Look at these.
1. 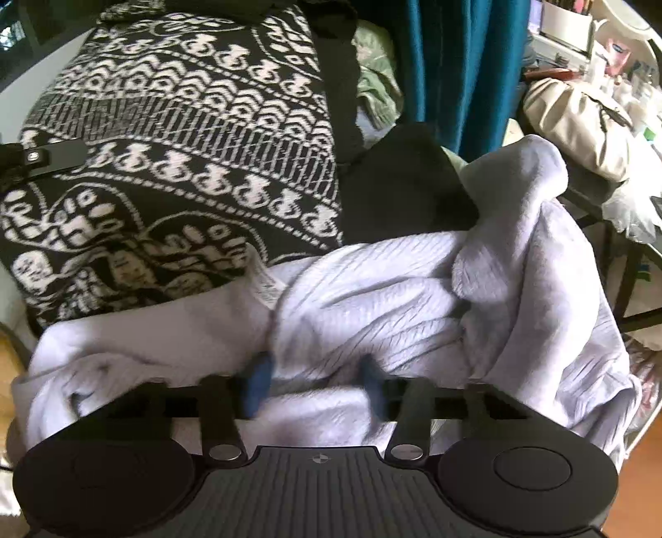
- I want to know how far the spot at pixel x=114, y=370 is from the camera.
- approximately 110 millimetres
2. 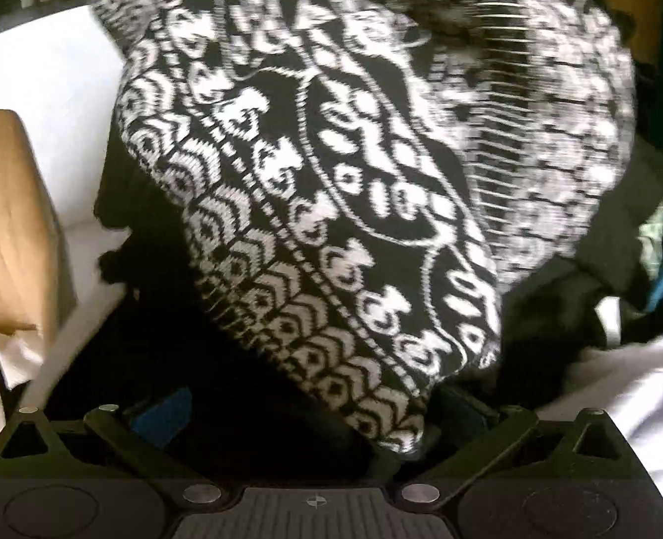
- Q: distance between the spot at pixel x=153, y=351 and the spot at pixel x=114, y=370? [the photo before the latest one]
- approximately 27 millimetres
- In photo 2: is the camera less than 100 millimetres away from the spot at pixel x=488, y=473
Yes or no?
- yes
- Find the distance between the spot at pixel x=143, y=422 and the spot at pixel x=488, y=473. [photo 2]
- approximately 87 millimetres
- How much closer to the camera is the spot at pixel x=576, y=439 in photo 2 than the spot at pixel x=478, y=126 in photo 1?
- 253 millimetres
